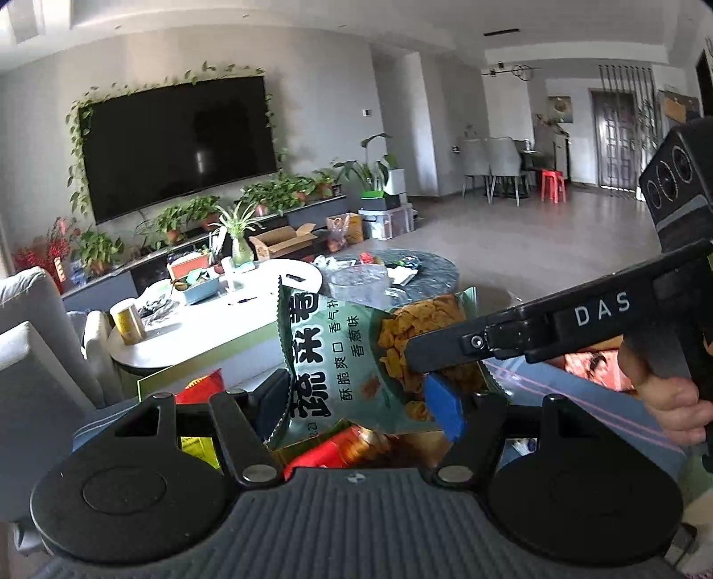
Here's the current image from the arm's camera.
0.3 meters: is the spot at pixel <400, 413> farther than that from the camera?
no

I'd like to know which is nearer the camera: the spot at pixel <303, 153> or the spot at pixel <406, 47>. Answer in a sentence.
The spot at pixel <303, 153> is nearer.

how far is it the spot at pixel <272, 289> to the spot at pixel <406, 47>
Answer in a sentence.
My estimate is 4.09 meters.

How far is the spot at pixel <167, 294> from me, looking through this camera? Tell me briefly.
Approximately 1.03 meters.

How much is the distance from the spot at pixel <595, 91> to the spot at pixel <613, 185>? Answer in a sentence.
My estimate is 1.68 meters.

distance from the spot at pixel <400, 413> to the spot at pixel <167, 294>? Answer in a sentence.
They're about 1.12 meters apart.

